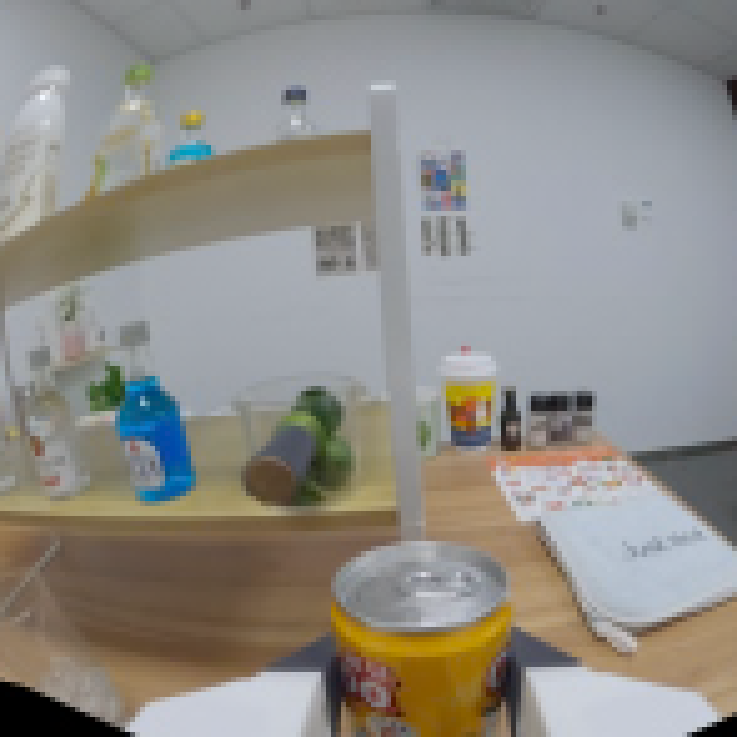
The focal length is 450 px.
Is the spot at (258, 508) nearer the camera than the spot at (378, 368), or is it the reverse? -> The spot at (258, 508).
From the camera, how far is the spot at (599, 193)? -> 186 cm.
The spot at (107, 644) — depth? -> 28 cm.
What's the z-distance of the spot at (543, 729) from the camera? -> 6 cm.
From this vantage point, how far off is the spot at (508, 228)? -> 192 cm.
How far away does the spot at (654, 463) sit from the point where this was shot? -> 208 cm.
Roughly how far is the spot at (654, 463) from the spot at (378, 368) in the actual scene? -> 166 cm.
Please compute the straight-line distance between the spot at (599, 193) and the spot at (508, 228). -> 54 cm.
